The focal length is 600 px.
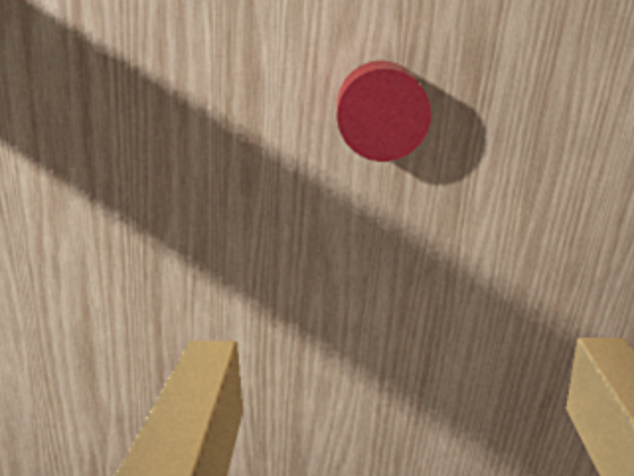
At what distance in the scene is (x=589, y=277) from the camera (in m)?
0.36

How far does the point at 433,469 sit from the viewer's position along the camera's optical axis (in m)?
0.43

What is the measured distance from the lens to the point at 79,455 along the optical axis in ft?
1.40

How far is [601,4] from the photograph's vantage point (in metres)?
0.29

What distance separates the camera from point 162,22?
11.93 inches

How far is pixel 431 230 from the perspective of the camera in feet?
1.14

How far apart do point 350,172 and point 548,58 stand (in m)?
0.12

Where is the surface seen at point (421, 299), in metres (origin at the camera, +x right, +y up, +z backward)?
(0.065, -0.038, -0.368)

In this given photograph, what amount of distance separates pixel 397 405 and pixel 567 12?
0.864ft

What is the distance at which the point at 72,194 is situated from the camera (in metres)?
0.34

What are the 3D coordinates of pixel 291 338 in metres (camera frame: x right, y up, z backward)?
(-0.015, -0.063, -0.382)

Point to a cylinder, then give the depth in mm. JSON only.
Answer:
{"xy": [382, 111], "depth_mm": 293}

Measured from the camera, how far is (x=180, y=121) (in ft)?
1.06
